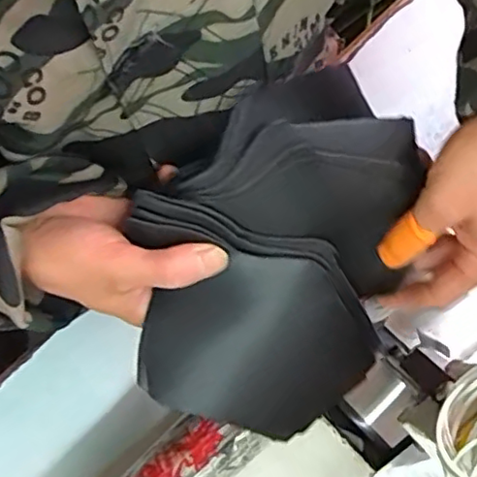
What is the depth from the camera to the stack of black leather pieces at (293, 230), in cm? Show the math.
Edge pixels: (278, 82), (278, 439)
True size across the view: about 20.0 cm
Apparent size = 439 - 82 = 357 px
Focal length: about 620 px
Depth = focal length * true size / apparent size = 620 * 20.0 / 357 = 34.7 cm
